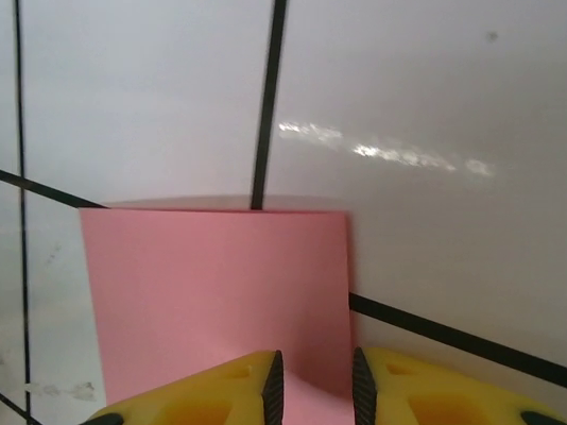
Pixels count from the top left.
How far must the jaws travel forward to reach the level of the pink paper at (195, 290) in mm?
About 27 millimetres.
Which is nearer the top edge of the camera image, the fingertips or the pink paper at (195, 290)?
The pink paper at (195, 290).
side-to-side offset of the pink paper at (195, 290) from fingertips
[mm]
Left 34 millimetres.
